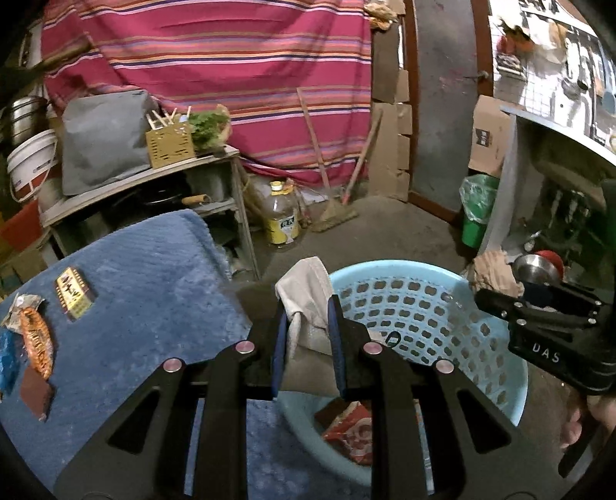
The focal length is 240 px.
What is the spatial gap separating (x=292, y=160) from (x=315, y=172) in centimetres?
16.5

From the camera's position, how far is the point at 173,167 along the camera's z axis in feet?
2.042

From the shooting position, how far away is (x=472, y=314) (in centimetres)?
23.1

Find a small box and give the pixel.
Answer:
(74, 294)

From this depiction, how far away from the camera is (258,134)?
112.5 cm

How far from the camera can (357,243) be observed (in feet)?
4.014

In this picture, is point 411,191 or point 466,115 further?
point 411,191

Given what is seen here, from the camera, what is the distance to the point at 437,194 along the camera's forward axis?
1384 mm

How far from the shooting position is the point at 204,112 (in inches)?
31.12

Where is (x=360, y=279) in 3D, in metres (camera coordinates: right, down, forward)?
(0.061, 0.040, 0.273)

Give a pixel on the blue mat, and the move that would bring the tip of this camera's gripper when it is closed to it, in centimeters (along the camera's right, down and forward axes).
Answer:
(154, 276), offset (-20.2, 0.7, 13.5)

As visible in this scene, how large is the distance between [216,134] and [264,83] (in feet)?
1.468

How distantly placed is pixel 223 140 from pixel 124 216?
0.506 metres

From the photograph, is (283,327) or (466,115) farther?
(466,115)

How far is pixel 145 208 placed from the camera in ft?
2.220

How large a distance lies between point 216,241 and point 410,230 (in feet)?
3.460

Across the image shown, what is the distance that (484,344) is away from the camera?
204 mm

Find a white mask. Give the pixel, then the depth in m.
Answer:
(304, 289), 0.120 m

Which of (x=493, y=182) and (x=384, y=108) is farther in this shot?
(x=384, y=108)

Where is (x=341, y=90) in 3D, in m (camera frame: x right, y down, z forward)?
(0.201, -0.930, 1.204)
